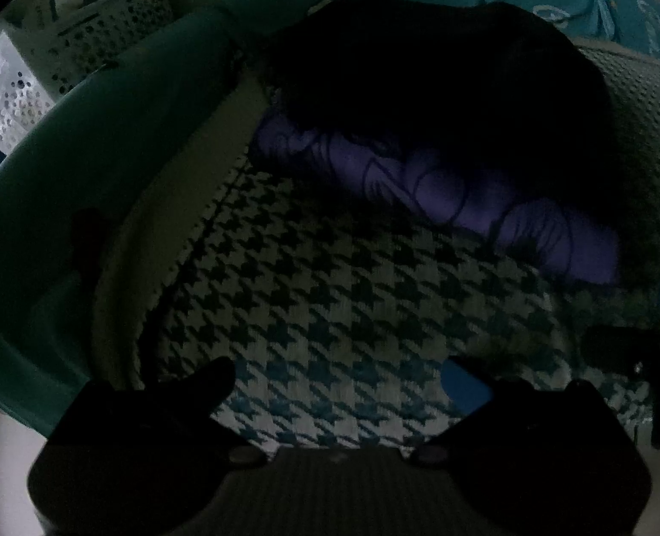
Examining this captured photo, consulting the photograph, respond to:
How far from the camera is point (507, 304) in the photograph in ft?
0.492

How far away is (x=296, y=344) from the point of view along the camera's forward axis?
16.8 cm

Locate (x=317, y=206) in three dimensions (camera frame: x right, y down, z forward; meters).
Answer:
(-0.009, -0.043, 0.218)

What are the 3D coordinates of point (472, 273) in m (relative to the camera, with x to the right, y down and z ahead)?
(0.080, 0.003, 0.163)

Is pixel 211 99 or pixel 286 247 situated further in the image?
pixel 211 99

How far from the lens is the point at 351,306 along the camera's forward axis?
17.0 centimetres

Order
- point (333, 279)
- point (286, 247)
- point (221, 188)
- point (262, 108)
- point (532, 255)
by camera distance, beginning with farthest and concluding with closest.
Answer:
point (262, 108) → point (221, 188) → point (286, 247) → point (333, 279) → point (532, 255)

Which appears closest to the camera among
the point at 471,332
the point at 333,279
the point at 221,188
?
the point at 471,332

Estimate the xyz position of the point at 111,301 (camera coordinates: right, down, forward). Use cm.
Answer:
(-15.7, 2.3, 18.3)

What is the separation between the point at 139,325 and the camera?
0.182 metres

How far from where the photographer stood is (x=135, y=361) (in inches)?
6.68

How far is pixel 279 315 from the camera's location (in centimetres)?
17.8

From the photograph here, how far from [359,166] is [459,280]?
82mm

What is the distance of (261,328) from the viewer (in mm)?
177

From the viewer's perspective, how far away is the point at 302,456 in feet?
0.186

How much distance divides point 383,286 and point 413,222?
4.9 cm

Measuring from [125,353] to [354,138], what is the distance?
19.9 cm

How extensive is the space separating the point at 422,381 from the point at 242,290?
0.120 m

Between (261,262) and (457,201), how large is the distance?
125mm

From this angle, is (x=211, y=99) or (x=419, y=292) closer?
(x=419, y=292)

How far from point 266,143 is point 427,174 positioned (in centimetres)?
10.1

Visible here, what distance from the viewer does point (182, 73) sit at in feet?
1.012
